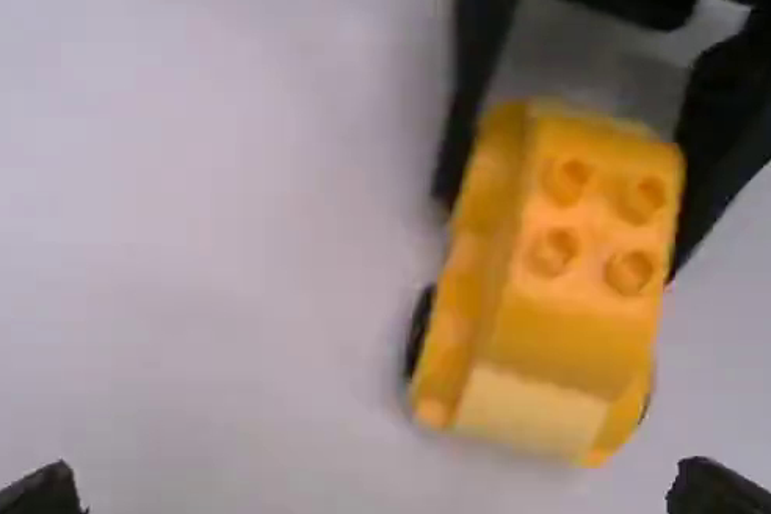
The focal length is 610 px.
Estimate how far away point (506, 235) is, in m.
0.14
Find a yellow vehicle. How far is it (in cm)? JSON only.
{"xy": [530, 354], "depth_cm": 13.8}
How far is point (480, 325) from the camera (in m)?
0.14
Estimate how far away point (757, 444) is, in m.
0.18
